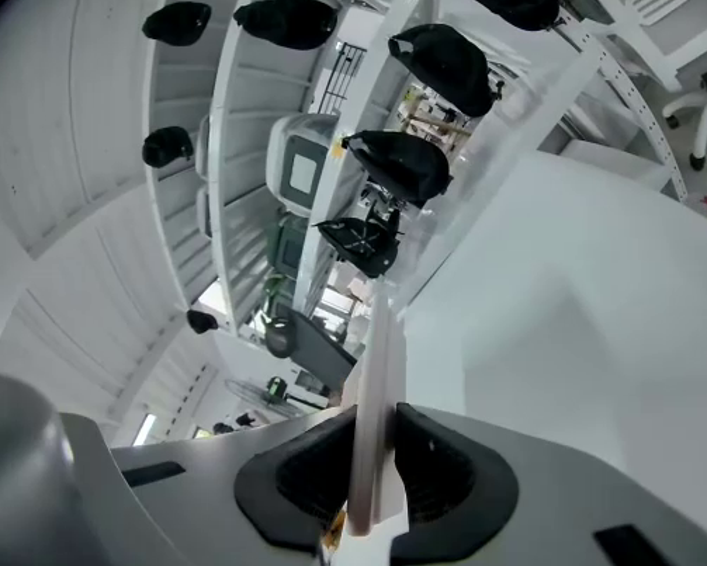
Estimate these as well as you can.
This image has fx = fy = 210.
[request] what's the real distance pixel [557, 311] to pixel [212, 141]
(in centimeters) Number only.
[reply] 89.9
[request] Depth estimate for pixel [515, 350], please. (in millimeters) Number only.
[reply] 176
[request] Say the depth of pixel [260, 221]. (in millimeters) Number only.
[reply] 1146
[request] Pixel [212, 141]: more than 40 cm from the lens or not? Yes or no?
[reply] yes
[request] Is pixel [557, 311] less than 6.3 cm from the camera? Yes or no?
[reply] no
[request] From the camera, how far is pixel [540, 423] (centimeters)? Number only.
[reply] 11.0
